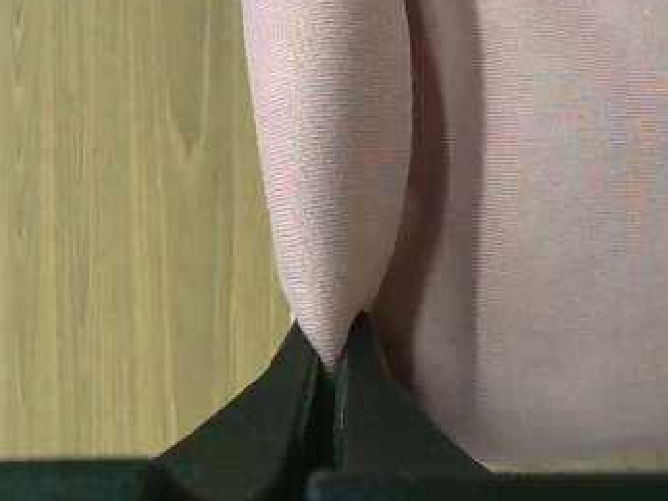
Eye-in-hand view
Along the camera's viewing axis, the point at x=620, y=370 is 5.5 inches out.
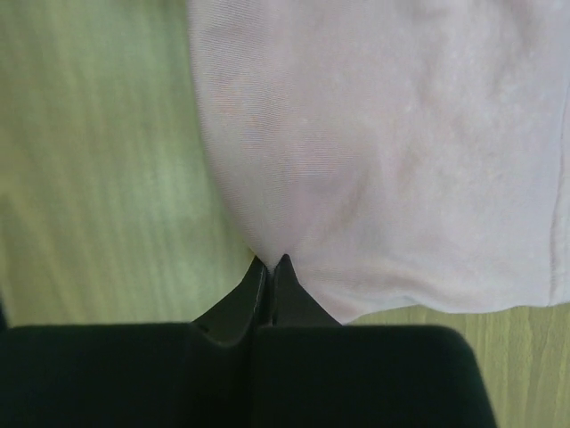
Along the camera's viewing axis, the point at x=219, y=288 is 7.9 inches out.
